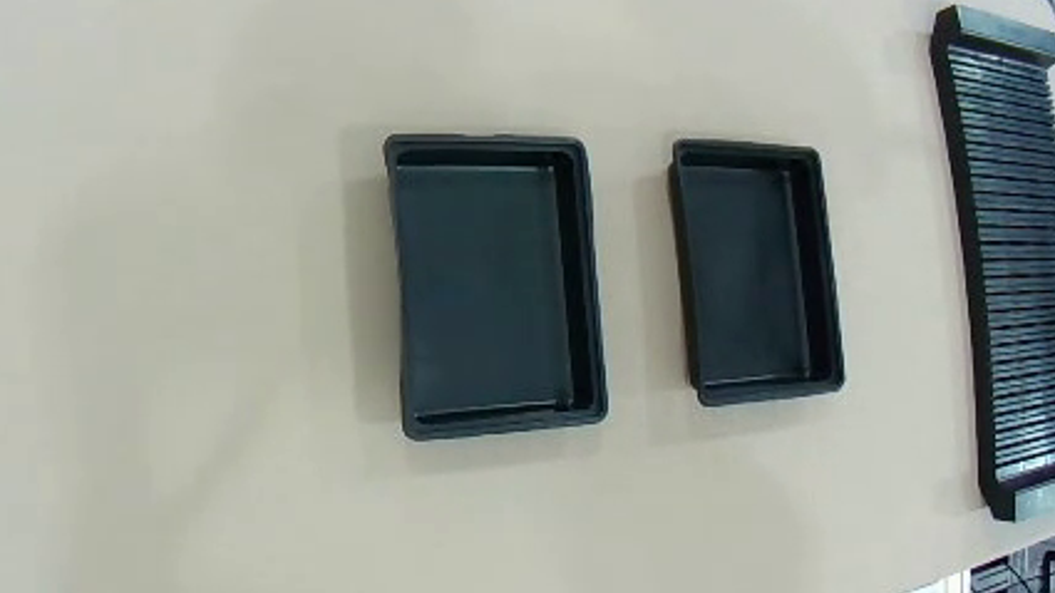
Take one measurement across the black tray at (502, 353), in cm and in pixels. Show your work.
Actual size ≈ 12.8 cm
Opposite edges: (401, 288), (595, 276)
Size in the image = √((595 - 401)² + (288 - 276)²) = 194 px
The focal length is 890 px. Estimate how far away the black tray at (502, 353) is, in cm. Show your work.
Depth = focal length · actual size / size in the image = 890 · 12.8 / 194 = 58.7 cm
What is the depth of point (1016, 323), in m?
0.72
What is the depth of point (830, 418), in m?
0.68
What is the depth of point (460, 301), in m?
0.58
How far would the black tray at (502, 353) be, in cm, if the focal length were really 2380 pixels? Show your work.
Depth = focal length · actual size / size in the image = 2380 · 12.8 / 194 = 157.0 cm
